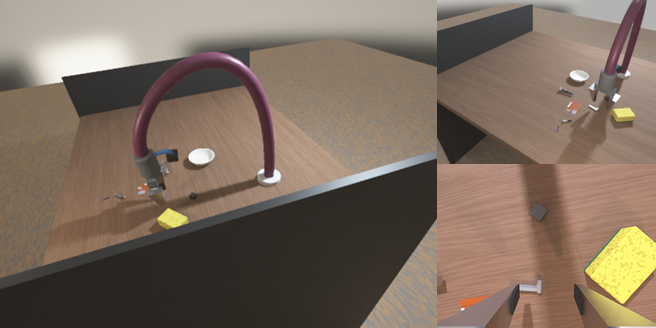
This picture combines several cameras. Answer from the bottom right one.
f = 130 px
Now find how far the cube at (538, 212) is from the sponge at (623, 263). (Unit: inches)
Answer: 5.0
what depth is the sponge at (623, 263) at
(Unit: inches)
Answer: 6.4
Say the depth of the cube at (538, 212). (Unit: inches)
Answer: 7.1
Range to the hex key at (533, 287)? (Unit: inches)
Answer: 7.8
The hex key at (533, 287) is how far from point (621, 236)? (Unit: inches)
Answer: 5.7
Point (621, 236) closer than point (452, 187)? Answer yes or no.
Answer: yes
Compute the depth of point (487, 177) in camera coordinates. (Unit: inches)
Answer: 7.9
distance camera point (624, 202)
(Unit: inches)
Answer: 7.7
